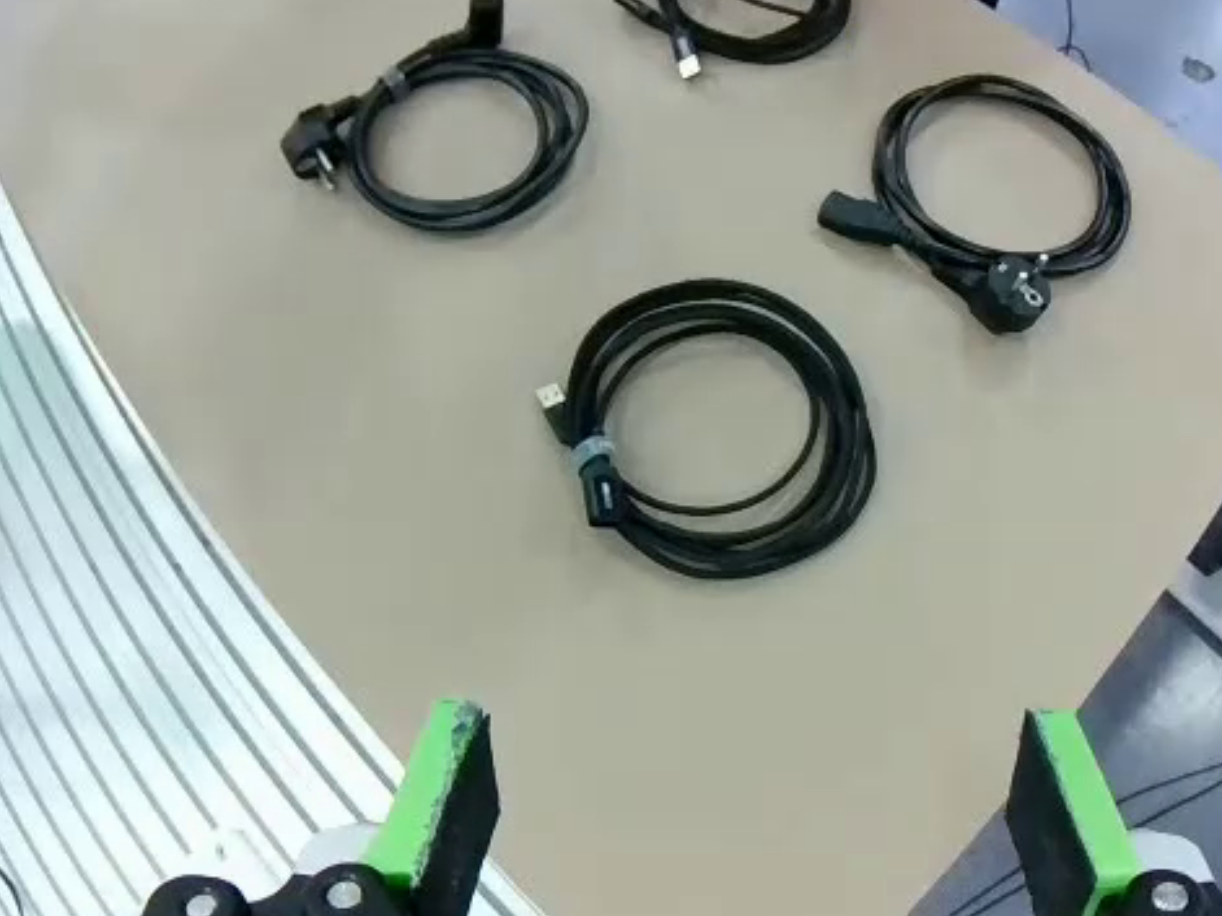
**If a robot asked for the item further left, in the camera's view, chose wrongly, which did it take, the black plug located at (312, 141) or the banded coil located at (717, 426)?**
The banded coil

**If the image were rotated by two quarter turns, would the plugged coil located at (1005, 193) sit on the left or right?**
Left

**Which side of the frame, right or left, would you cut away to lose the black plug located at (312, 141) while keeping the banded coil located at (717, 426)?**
Left

